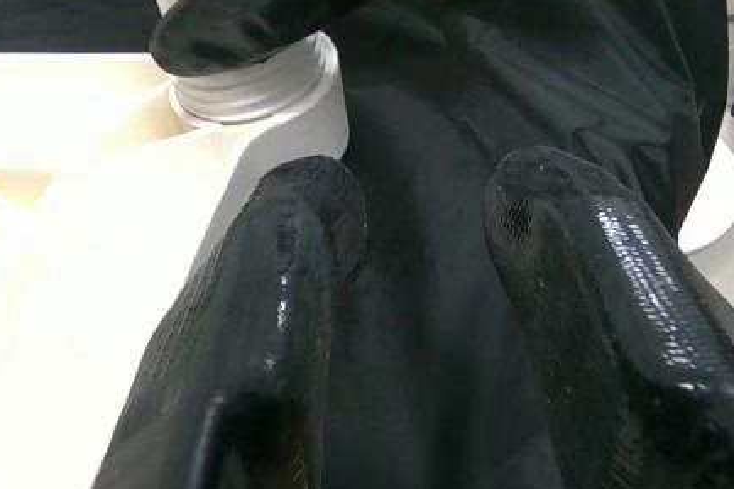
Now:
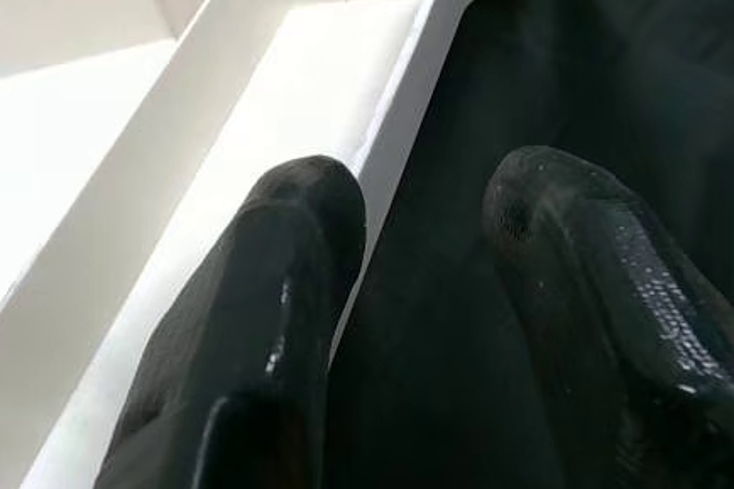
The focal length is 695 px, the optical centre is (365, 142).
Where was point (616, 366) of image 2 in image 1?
on the gripper
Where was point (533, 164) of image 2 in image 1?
on the gripper
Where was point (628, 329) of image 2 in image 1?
on the gripper
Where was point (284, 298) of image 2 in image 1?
on the gripper
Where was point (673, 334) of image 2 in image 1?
on the gripper
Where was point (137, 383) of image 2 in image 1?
on the gripper
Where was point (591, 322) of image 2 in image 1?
on the gripper
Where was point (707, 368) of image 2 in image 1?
on the gripper
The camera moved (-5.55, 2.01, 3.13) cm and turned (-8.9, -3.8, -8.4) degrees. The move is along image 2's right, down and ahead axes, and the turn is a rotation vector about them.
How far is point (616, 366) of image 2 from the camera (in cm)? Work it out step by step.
In image 1: it moves with the camera, so can't triangulate
Depth ≈ 6.1 cm
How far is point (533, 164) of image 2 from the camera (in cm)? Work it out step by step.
In image 1: it moves with the camera, so can't triangulate
Depth ≈ 8.9 cm
